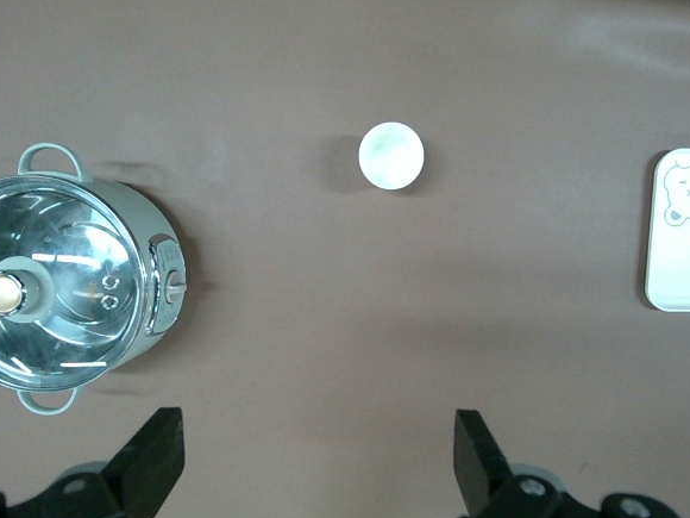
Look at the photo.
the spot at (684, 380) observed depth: 64.8 centimetres
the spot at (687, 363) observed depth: 64.6 centimetres
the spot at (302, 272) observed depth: 63.8 centimetres
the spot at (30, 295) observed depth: 47.0 centimetres
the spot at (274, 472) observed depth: 66.5 centimetres
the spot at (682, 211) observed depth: 62.3 centimetres
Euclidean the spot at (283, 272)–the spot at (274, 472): 29.2 centimetres
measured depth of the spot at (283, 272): 63.8 centimetres
